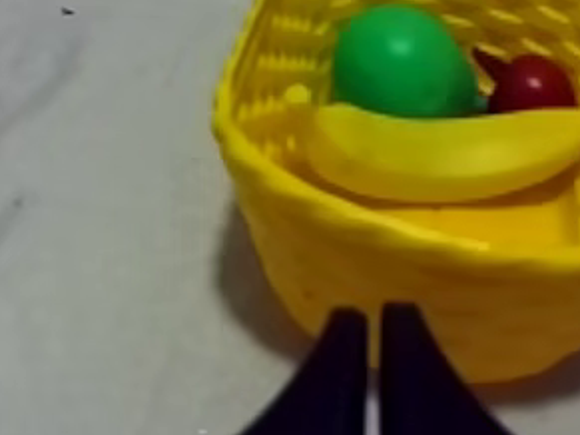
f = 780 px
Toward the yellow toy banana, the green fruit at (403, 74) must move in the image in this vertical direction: down.
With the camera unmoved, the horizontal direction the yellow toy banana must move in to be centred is left.
